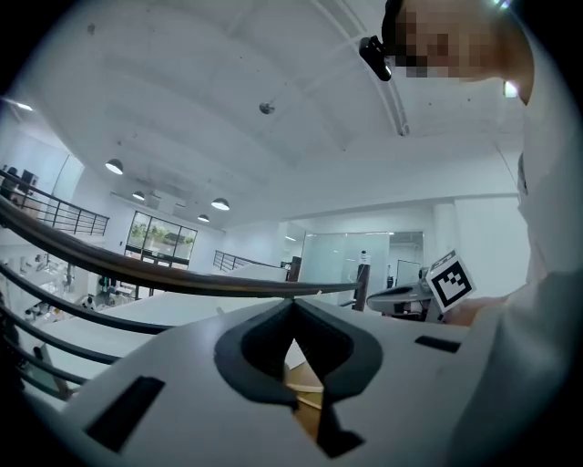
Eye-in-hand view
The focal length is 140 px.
* **sensor-to-spot at pixel (341, 231) distance:** 424 centimeters
* **camera depth of the spot at pixel (266, 136):** 270 centimeters
* **distance camera to the spot at pixel (238, 177):** 422 centimeters
* **distance from camera to the spot at pixel (322, 262):** 439 centimeters
* **the spot at pixel (266, 136) distance from the spot at pixel (289, 214):** 188 centimeters
* **further back: the spot at pixel (289, 214) or the spot at pixel (307, 109):** The spot at pixel (289, 214)
* **the spot at pixel (372, 290) depth (from camera):** 314 centimeters
